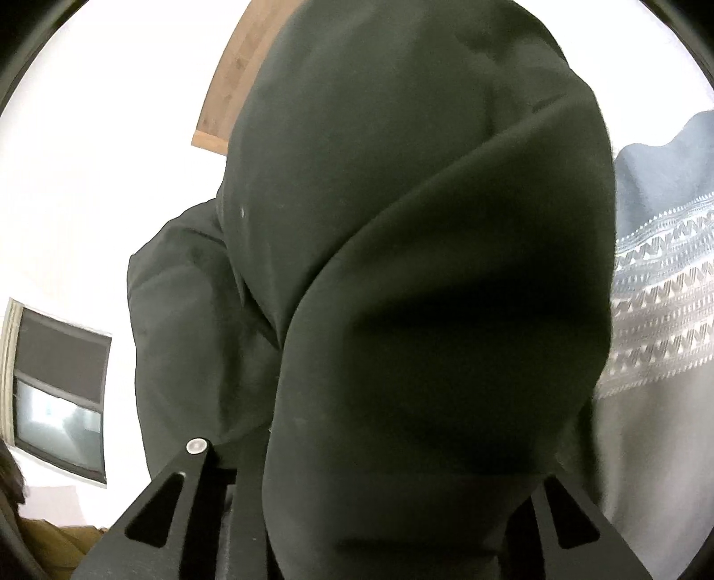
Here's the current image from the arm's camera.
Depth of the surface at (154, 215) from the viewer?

Approximately 143 cm.

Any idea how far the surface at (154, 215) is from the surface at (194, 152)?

roughly 52 cm

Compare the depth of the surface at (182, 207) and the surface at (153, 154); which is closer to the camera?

The surface at (153, 154) sits closer.

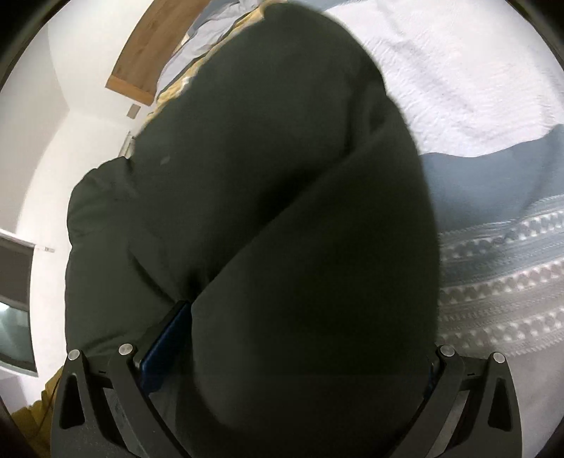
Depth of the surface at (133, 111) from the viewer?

Approximately 120 cm.

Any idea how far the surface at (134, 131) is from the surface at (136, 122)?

roughly 13 cm

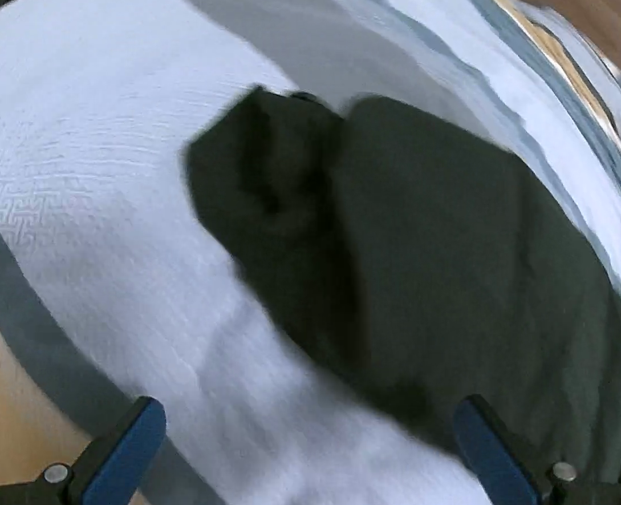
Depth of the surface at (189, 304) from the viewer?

Approximately 14 cm.

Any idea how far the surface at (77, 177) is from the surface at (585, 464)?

roughly 34 cm

